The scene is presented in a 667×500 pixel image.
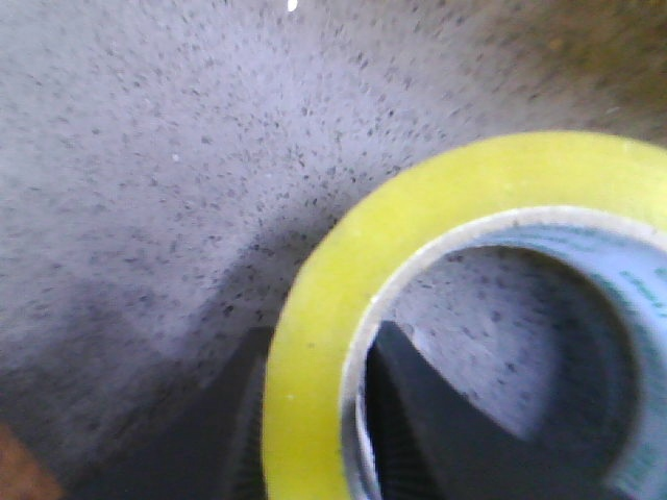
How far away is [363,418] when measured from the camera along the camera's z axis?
10.5 cm

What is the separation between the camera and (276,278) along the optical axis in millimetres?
170

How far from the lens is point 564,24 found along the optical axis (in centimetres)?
16.3

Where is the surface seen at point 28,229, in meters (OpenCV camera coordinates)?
(-0.115, 0.001, 0.193)

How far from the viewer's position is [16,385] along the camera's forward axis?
18.4cm

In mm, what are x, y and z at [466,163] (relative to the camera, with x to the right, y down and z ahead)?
(25, -12, 96)

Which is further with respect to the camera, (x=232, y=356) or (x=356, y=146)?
(x=356, y=146)

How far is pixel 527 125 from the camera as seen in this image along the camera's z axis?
0.527 ft

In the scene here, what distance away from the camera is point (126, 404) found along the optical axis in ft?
0.571

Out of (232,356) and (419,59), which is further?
(419,59)

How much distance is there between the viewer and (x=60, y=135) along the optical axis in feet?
0.651

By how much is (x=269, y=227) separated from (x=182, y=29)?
0.277 ft

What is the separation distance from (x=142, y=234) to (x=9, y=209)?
57 mm

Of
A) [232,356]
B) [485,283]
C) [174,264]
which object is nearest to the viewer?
[232,356]

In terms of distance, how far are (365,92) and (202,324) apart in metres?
0.096

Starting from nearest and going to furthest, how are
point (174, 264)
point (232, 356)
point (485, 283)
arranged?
point (232, 356) → point (485, 283) → point (174, 264)

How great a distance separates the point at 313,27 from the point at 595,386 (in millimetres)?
145

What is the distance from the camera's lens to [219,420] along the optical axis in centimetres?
7.2

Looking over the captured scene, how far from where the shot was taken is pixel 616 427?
0.130m

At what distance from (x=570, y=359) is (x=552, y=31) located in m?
0.101

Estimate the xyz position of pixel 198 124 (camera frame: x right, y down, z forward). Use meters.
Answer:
(-0.049, -0.037, 0.186)

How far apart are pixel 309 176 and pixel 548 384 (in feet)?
0.320
